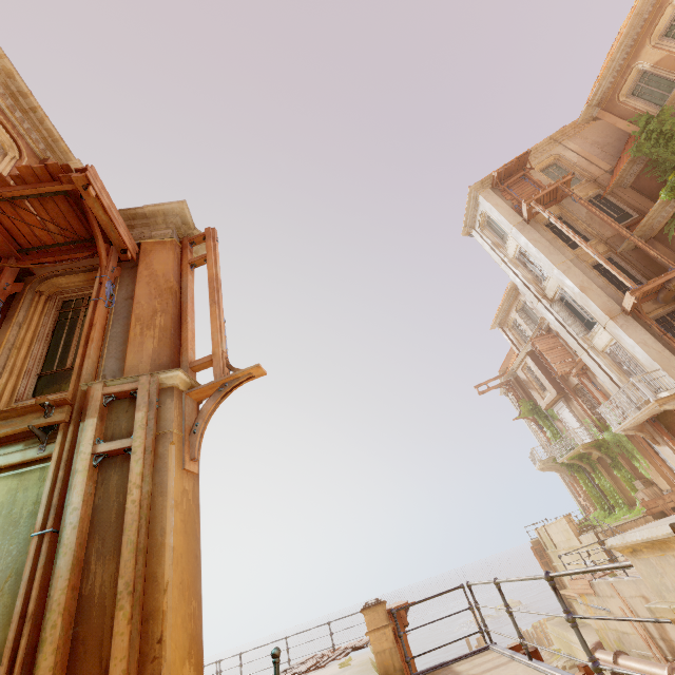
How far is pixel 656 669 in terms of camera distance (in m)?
10.3

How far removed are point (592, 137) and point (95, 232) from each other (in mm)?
26455

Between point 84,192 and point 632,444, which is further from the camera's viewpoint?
point 632,444

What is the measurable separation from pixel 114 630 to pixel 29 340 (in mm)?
5381

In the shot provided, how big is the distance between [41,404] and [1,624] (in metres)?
2.31

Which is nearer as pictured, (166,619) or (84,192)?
(166,619)

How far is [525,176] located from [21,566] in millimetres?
26723

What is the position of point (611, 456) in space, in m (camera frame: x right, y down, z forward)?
(18.32, 7.94, 22.59)

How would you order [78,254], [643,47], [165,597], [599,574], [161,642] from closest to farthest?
[161,642] → [165,597] → [78,254] → [599,574] → [643,47]

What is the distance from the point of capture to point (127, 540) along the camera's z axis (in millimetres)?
3613

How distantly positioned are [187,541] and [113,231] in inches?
229

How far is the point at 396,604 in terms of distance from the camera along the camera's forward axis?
9.81 metres

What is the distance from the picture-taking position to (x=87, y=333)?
545cm

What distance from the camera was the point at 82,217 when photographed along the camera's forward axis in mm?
6566

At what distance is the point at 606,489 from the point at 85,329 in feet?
103

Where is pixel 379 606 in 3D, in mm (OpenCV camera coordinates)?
(816, 5280, 6613)

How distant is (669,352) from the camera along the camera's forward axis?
14.0 metres

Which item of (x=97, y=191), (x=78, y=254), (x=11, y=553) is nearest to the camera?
(x=11, y=553)

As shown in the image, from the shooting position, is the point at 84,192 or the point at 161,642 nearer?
the point at 161,642

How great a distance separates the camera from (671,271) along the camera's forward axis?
1393 cm

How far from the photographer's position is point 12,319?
6277 mm

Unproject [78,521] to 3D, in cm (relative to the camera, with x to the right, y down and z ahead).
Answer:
(-282, 201, 368)

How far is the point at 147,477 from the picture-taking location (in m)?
4.09
